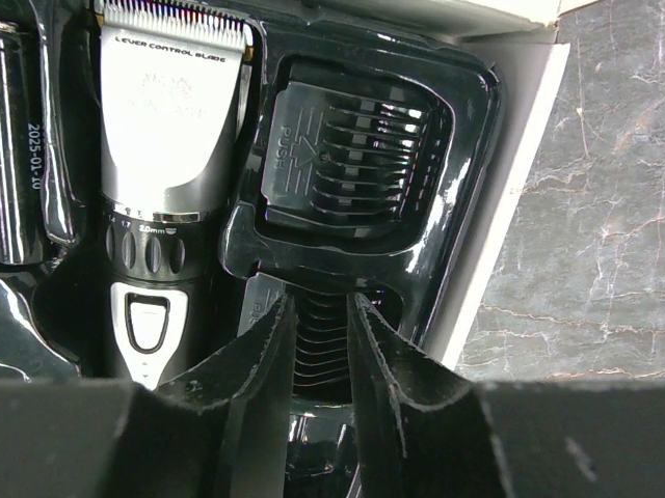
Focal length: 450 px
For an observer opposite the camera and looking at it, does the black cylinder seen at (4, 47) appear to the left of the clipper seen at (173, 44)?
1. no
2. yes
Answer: 1.
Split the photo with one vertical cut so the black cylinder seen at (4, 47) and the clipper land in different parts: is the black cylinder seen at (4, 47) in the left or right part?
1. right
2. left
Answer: 2.
